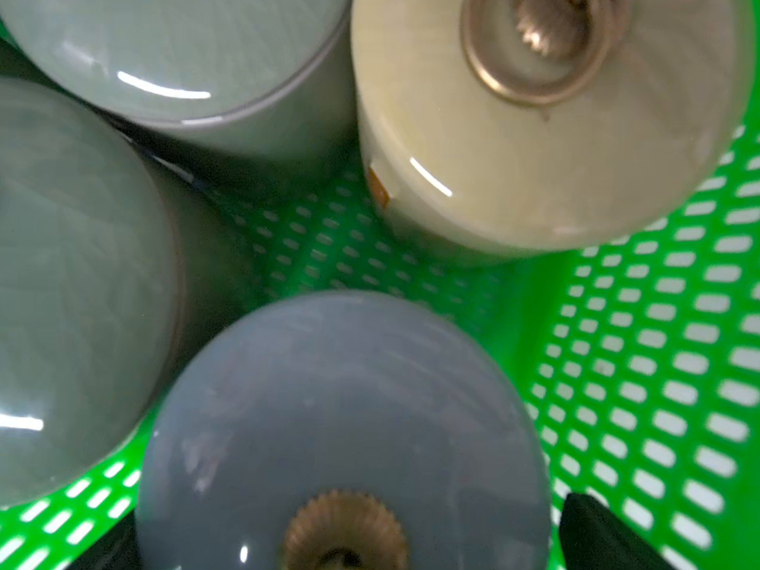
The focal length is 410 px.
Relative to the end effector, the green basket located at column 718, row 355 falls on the right.
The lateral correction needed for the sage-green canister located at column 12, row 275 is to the left.
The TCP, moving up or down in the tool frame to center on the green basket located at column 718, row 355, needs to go 3.1 centimeters up.
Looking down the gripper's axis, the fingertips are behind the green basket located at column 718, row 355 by 1.7 centimeters.
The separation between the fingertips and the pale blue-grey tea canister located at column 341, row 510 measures 4.1 centimeters.
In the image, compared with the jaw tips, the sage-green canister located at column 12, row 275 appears higher.
